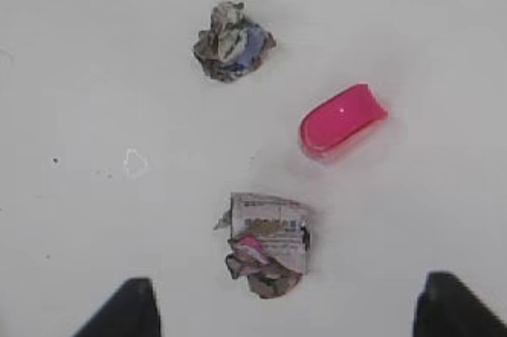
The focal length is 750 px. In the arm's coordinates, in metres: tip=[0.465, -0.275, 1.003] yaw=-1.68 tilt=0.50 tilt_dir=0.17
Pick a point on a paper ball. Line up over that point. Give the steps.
Paper ball: pixel (268, 244)
Going straight down, the gripper lands at: (345, 221)
Gap right in the image ≈ -0.031 m
Gap up in the image ≈ -0.008 m
Image right, in the arm's axes = (cos(yaw), sin(yaw)) = (cos(-1.68), sin(-1.68)) = (-0.109, -0.994)
Image up, in the arm's axes = (-sin(yaw), cos(yaw)) = (0.994, -0.109)
Move = gap right × image right + gap up × image up = -0.031 × (-0.109, -0.994) + (-0.008) × (0.994, -0.109) = (-0.005, 0.032) m
Goal = tip + move = (0.465, -0.275) + (-0.005, 0.032) = (0.460, -0.243) m
Distance to move = √((-0.005)² + 0.032²) = 0.032 m
Already lined up (within 0.02 m)? 0.032 ≥ 0.02, so no
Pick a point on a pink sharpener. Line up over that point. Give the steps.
Pink sharpener: pixel (342, 121)
Going straight down, the gripper lands at: (345, 221)
Gap right in the image ≈ 0.001 m
Gap up in the image ≈ 0.043 m
Image right, in the arm's axes = (cos(yaw), sin(yaw)) = (cos(-1.68), sin(-1.68)) = (-0.109, -0.994)
Image up, in the arm's axes = (-sin(yaw), cos(yaw)) = (0.994, -0.109)
Move = gap right × image right + gap up × image up = 0.001 × (-0.109, -0.994) + 0.043 × (0.994, -0.109) = (0.043, -0.006) m
Goal = tip + move = (0.465, -0.275) + (0.043, -0.006) = (0.508, -0.281) m
Distance to move = √(0.043² + (-0.006)²) = 0.043 m
Already lined up (within 0.02 m)? 0.043 ≥ 0.02, so no
